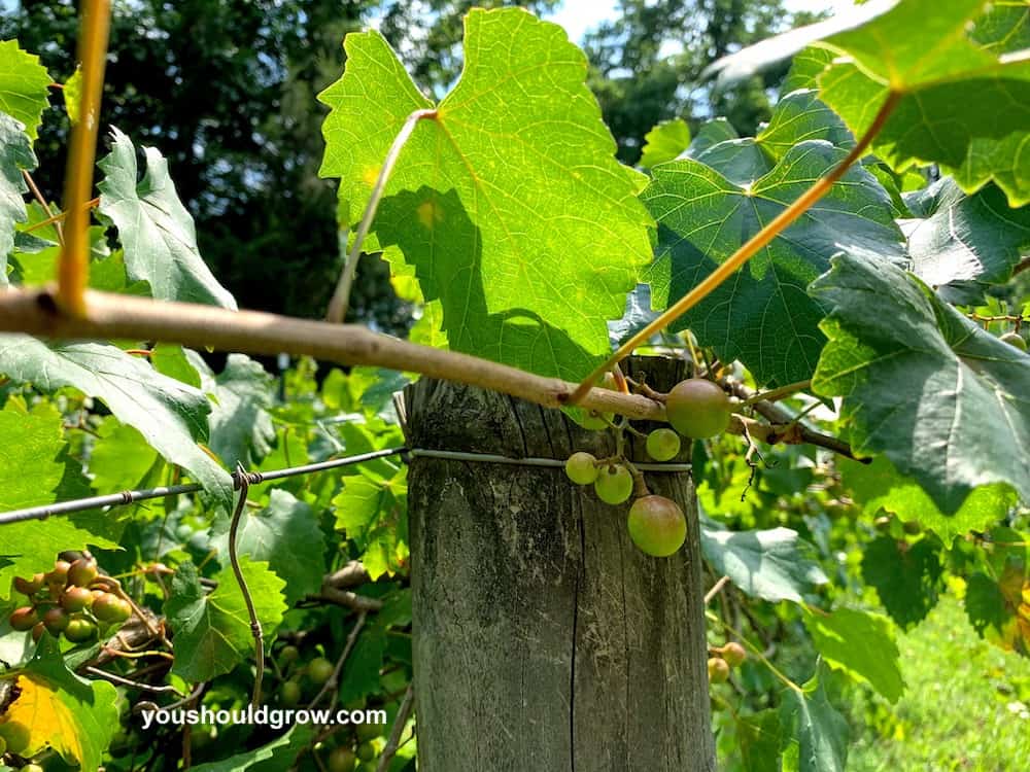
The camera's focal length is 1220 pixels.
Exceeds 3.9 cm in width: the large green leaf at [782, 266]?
yes
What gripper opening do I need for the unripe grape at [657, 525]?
about 1.8 cm
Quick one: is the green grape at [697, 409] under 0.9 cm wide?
no
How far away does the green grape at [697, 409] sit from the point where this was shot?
about 35.7 cm
